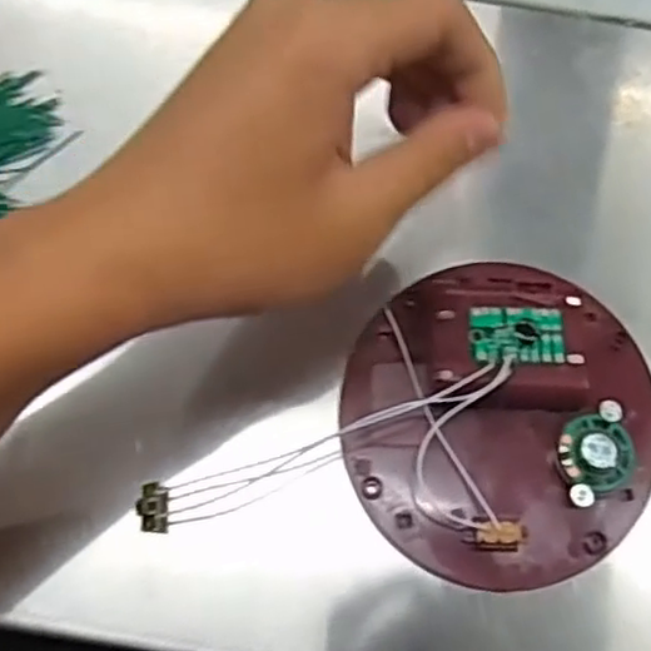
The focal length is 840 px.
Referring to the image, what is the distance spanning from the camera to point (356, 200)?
0.243 m

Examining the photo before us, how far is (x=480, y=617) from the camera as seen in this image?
1.813ft

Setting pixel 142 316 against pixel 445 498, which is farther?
pixel 445 498

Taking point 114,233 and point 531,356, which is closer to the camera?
point 114,233

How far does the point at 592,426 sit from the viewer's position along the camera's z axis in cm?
31.6

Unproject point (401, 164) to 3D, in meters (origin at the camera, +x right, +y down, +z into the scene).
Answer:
(0.023, -0.049, 0.253)

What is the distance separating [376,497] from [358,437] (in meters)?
0.023

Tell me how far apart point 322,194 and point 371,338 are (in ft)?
0.352

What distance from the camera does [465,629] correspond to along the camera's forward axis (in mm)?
548

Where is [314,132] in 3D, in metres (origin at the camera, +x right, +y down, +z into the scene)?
(-0.003, -0.053, 0.230)

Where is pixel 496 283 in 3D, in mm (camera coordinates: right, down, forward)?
(67, -16, 326)

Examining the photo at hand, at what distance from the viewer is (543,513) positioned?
0.317 m

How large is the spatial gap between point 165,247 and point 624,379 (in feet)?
0.637

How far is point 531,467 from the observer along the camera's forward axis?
320mm

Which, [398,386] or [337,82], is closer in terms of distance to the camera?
[337,82]

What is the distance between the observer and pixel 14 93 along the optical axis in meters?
0.374

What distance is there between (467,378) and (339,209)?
96 mm

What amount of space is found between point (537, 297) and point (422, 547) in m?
0.102

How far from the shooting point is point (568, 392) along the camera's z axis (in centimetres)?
31.5

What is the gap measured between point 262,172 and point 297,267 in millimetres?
29

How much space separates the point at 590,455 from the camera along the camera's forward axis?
309mm
